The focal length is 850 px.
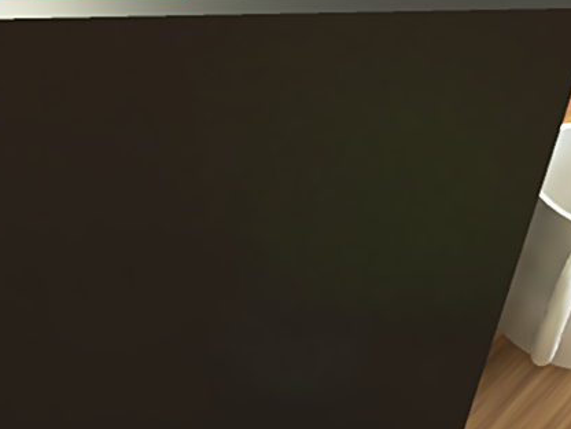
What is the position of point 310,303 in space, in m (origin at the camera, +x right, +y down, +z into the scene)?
(0.009, 0.033, 0.312)

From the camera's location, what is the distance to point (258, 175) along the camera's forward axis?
0.269m

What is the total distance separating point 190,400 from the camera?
33.8 centimetres

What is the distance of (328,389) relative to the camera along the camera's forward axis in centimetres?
34.8

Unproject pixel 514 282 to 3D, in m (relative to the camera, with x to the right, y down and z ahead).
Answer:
(0.115, 0.034, 0.423)

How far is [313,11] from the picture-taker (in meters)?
0.235

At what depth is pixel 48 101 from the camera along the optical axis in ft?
0.788

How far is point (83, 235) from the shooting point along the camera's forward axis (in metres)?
0.274

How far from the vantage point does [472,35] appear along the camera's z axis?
0.809 feet

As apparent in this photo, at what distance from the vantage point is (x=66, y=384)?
0.320 metres

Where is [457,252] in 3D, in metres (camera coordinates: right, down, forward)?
(0.063, 0.014, 0.306)

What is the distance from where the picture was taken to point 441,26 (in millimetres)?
243
